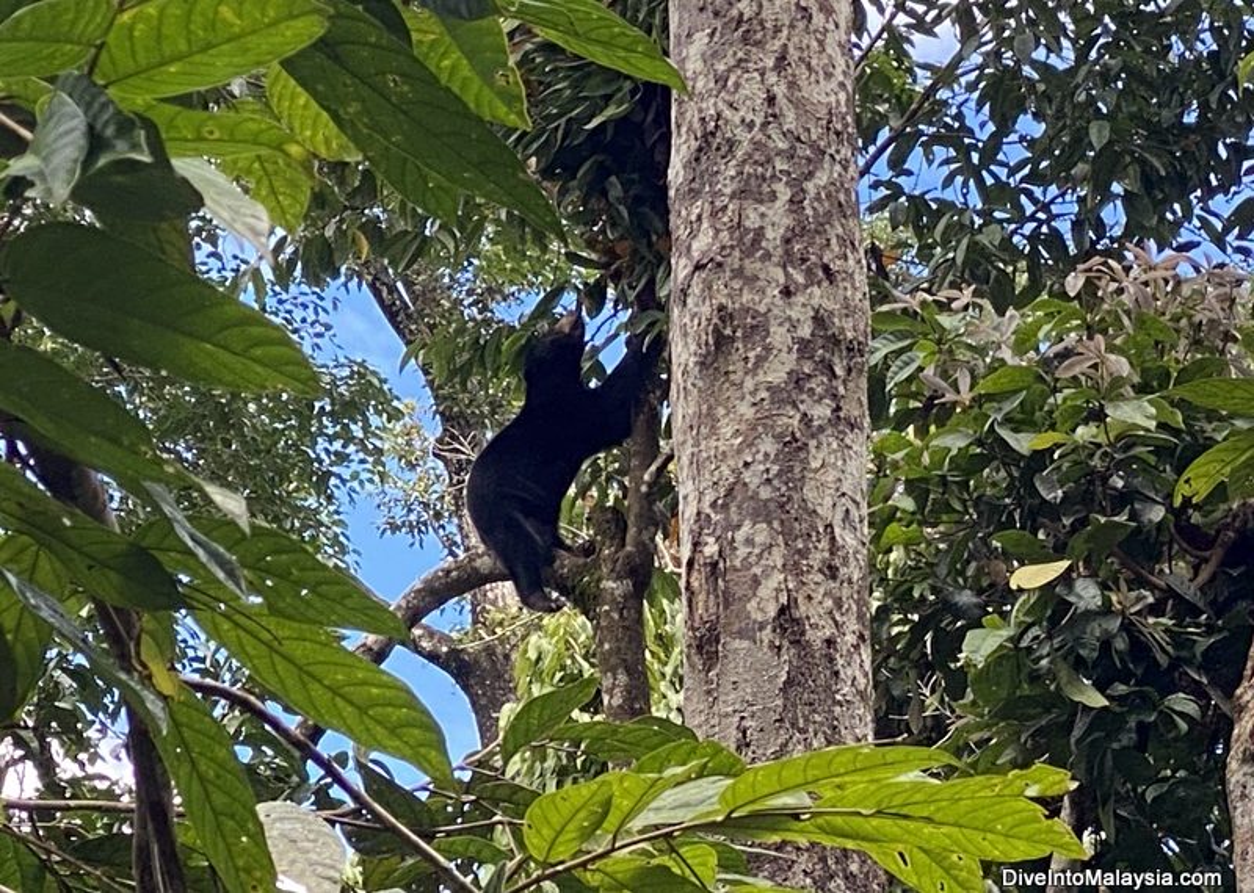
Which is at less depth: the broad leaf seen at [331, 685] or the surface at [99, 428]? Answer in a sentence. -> Between the broad leaf seen at [331, 685] and the surface at [99, 428], the one that comes first in depth is the surface at [99, 428].
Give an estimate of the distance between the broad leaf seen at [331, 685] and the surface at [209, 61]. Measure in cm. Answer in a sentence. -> The estimated distance from the surface at [209, 61] to the broad leaf seen at [331, 685] is 53.4 cm.
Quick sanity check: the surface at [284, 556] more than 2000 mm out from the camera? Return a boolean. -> false
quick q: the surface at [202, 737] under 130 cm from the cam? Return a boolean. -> false
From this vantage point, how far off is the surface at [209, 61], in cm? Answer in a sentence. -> Looking through the camera, the surface at [209, 61] is about 143.7 cm away.
